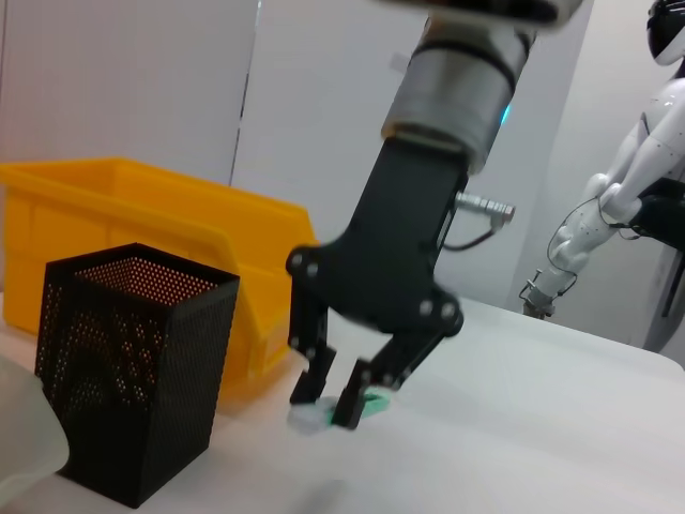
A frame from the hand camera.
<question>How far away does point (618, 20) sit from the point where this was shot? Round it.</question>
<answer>86 in</answer>
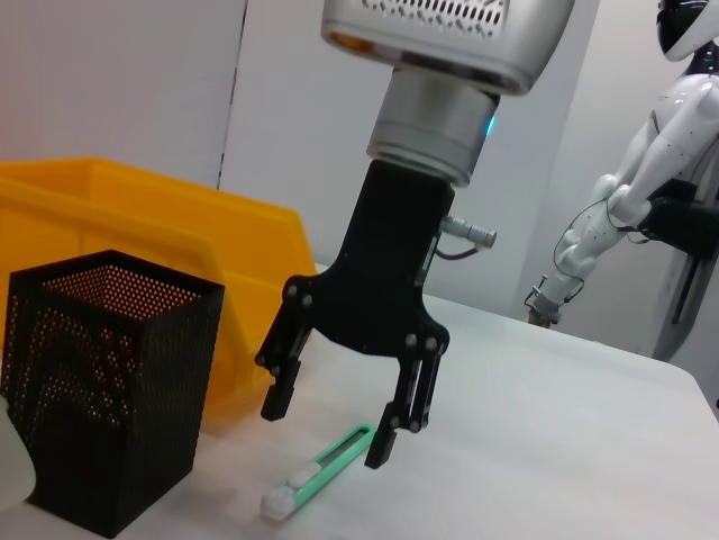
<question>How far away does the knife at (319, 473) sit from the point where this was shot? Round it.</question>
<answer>15 in</answer>
